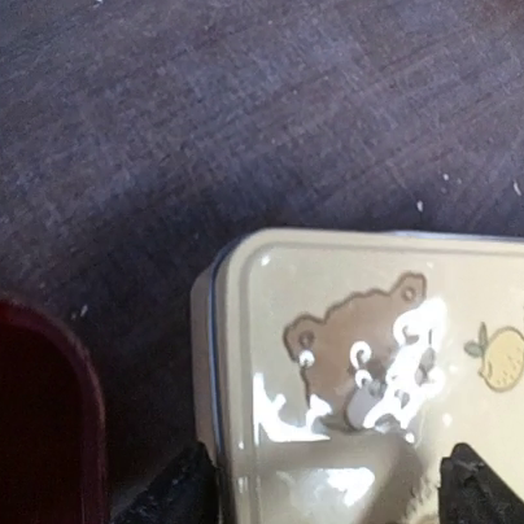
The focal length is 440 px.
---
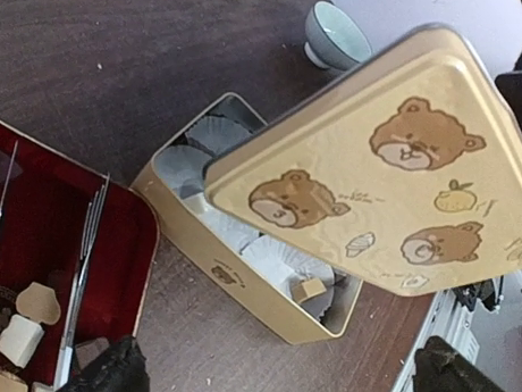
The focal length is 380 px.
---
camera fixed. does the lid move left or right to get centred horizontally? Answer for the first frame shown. left
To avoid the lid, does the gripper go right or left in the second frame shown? left
